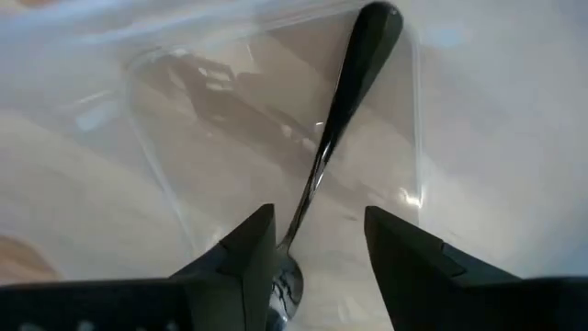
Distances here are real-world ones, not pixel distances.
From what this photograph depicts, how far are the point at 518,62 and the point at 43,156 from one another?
0.696 feet

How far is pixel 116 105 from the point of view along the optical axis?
12.5 centimetres

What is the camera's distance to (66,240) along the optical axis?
158mm

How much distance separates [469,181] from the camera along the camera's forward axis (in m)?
0.150

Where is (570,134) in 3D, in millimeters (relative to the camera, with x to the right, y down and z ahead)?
(128, -14, 139)

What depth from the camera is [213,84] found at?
0.401 feet

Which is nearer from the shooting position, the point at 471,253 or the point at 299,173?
the point at 299,173

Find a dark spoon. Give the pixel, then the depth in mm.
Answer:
(335, 119), 129 mm

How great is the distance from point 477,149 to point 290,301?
0.129 m

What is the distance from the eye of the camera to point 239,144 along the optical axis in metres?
0.135

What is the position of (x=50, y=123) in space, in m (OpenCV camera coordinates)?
(-0.108, -0.018, 0.128)

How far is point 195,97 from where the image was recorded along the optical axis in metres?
0.124

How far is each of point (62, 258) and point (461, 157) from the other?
0.717ft

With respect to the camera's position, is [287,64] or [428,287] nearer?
[428,287]

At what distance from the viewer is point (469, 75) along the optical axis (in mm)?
125

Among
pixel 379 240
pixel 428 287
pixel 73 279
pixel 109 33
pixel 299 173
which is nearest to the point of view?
pixel 428 287

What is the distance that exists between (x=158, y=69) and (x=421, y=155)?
0.122m

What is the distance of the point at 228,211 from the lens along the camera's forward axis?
0.502 ft
